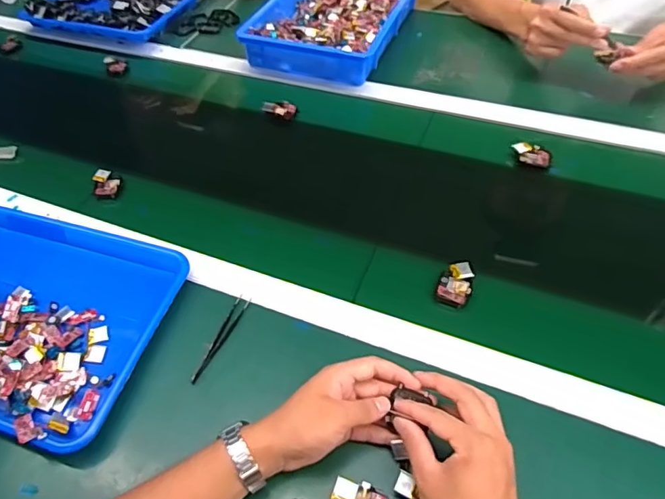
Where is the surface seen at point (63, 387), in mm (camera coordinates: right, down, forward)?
(-273, 140, 479)

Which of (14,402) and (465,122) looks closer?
(14,402)

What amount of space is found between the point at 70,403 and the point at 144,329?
0.102 m

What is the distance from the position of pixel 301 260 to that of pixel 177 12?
22.50 inches

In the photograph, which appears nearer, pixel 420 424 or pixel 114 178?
pixel 420 424

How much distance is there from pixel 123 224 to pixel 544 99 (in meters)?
0.714

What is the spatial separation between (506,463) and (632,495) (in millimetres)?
141

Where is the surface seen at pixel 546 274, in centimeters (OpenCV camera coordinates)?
(46.4, 5.5, 117.8)

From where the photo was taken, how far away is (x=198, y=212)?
74.8cm

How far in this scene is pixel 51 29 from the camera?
0.942 meters

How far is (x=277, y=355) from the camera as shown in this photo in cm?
53.5

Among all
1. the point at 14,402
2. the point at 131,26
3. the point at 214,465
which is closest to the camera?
the point at 214,465

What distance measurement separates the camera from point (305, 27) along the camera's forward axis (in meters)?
0.934

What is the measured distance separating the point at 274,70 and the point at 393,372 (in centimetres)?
61.8

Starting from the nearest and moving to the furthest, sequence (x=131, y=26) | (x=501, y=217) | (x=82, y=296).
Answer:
(x=82, y=296)
(x=131, y=26)
(x=501, y=217)

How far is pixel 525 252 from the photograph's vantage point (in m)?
1.211

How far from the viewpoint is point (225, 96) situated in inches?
48.77

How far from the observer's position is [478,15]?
94.5 centimetres

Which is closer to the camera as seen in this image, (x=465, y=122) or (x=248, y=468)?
(x=248, y=468)

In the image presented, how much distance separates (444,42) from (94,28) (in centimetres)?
66.1

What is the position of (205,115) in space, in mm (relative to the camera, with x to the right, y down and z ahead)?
(-353, -367, 1339)

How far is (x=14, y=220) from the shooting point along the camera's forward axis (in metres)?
0.622

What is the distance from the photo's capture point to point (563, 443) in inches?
19.24
